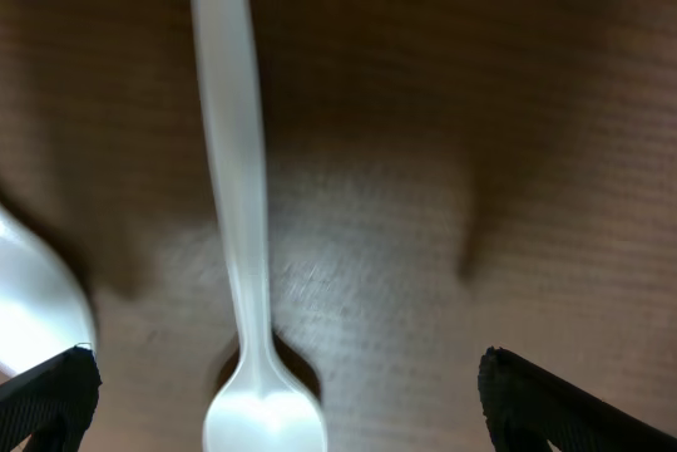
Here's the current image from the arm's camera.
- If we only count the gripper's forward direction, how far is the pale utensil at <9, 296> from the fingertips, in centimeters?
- 1.6 cm
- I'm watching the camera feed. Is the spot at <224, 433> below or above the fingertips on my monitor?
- below
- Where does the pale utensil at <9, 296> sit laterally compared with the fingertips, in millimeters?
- 71 mm to the left
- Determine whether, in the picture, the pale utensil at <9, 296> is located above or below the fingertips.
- above
